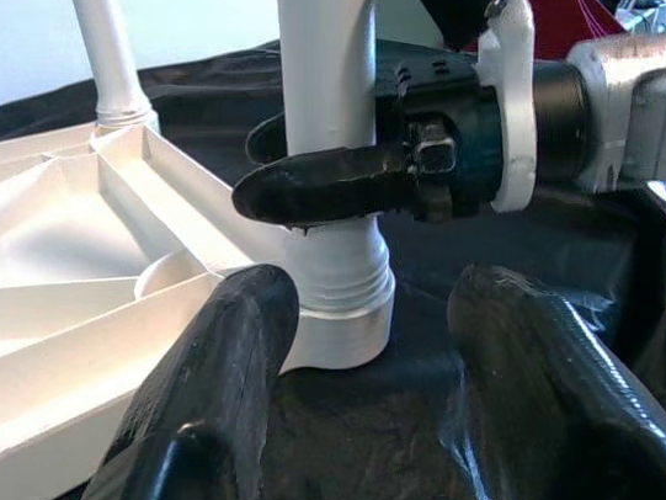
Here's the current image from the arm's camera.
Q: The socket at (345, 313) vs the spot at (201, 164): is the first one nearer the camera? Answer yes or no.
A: Yes
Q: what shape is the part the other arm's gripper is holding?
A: It's a long round cylinder.
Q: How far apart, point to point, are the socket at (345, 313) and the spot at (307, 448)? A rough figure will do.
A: 5 cm
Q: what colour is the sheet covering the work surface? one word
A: Black
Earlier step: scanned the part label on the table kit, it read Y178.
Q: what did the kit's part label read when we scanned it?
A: The label read Y178.
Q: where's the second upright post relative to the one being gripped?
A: It's further back and to the left, at another corner of the white panel.
